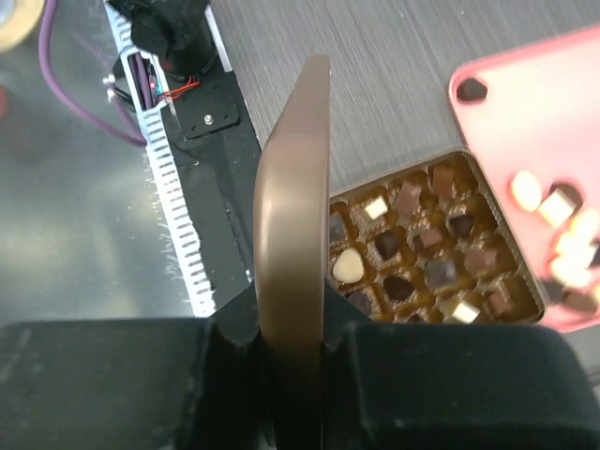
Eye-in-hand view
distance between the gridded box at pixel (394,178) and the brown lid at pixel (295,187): 321 mm.
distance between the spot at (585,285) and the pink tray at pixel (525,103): 210 mm.
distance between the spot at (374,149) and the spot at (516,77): 186 mm.
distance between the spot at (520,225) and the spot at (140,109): 460 mm.
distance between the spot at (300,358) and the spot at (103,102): 485 mm.
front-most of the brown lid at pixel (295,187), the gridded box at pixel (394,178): The brown lid.
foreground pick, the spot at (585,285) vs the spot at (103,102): The spot at (585,285).
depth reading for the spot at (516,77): 421 mm.
